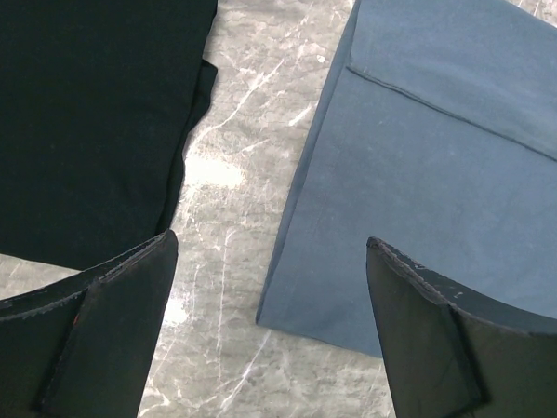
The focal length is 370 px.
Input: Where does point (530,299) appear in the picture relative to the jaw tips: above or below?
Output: below
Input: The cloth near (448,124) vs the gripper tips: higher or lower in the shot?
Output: higher
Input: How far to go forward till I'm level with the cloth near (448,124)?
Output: 190 millimeters
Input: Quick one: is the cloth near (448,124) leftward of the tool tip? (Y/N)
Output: N
